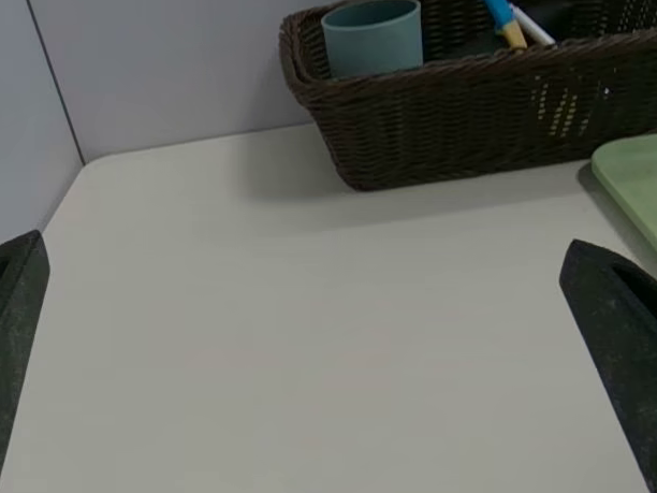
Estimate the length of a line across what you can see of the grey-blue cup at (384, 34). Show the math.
Real span: about 6.7 cm
Opposite edges: (325, 42), (421, 30)
Apparent span = sqrt((421 - 325)^2 + (42 - 30)^2) = 97 px
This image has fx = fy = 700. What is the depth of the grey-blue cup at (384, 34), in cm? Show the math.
Distance from the camera = focal length * real span / apparent span = 700 * 6.7 / 97 = 48.4 cm
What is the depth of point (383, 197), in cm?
51.9
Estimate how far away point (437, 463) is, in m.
0.311
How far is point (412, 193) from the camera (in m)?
0.516
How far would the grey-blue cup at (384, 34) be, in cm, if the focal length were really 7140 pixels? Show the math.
Distance from the camera = focal length * real span / apparent span = 7140 * 6.7 / 97 = 493.2 cm
